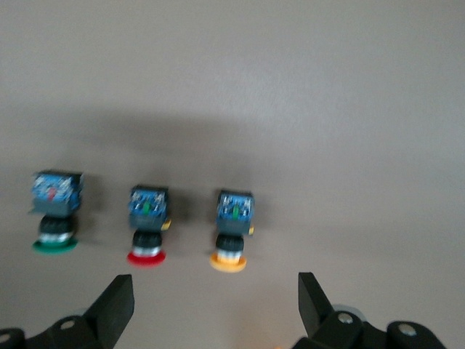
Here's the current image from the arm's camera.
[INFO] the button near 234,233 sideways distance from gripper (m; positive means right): 0.012
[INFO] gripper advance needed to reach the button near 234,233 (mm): 117
